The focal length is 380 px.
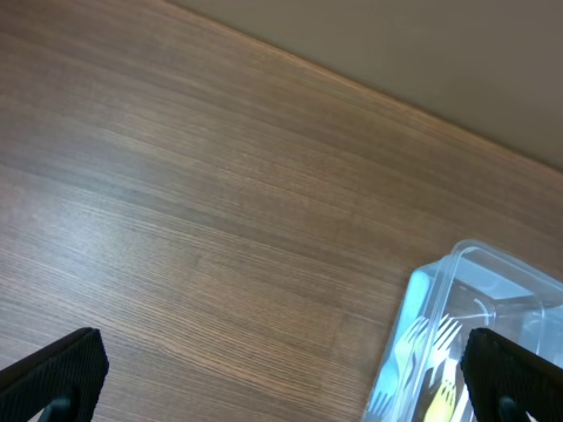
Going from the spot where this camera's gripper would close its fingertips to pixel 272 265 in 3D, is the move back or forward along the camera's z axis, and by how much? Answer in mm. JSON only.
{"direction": "forward", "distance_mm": 316}

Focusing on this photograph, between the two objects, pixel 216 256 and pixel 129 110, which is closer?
pixel 216 256

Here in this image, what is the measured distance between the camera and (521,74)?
0.397 metres

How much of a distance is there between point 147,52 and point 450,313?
1.540 feet

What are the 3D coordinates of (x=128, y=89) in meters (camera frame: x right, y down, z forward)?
(-0.177, -0.140, 0.442)

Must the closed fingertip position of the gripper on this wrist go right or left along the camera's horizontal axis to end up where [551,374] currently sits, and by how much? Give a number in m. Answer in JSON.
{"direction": "right", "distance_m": 0.048}

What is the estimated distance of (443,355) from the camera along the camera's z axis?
0.408 meters

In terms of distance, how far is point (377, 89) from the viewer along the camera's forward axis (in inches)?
19.53

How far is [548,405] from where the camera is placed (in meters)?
0.065

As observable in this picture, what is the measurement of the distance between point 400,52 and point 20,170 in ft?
1.415

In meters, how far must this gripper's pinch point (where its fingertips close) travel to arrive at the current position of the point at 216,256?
0.317

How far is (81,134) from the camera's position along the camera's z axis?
0.419m

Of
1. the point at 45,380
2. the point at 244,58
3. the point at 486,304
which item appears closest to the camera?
the point at 45,380

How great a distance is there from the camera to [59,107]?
0.424 metres

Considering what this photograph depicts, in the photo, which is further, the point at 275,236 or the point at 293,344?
the point at 275,236

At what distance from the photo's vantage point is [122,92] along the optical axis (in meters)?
0.441

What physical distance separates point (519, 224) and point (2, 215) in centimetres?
58.7

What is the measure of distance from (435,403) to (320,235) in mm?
214

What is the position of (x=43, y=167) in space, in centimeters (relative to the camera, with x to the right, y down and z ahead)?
(-25.0, -4.6, 40.2)

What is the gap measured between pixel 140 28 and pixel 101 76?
81mm

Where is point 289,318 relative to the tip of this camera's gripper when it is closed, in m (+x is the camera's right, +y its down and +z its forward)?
(0.007, 0.078, 0.303)

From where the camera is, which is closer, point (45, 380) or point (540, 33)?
point (45, 380)

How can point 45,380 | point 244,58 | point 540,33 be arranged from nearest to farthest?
point 45,380
point 540,33
point 244,58

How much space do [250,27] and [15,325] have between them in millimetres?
417

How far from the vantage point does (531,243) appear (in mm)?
469

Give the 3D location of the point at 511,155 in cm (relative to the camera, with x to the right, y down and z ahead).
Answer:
(30.9, -7.5, 50.2)

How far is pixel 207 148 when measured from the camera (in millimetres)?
437
